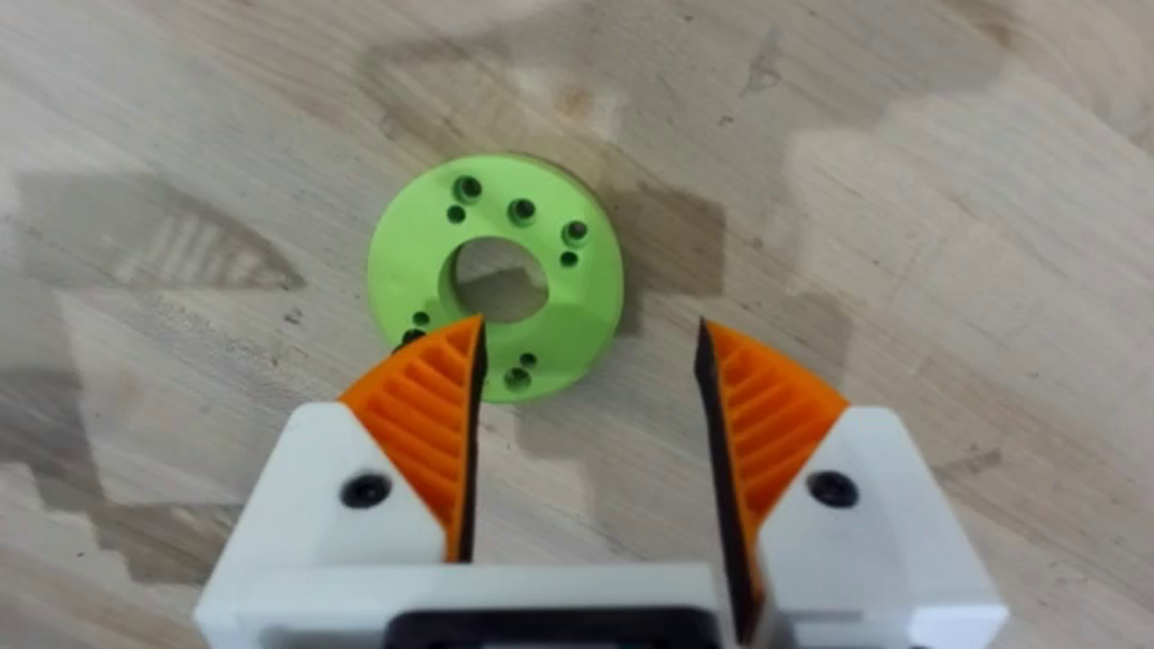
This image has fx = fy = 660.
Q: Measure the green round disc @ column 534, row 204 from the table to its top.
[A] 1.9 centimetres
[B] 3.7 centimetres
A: A
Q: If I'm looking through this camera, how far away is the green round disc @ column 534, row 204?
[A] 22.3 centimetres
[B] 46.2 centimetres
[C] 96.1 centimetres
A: A
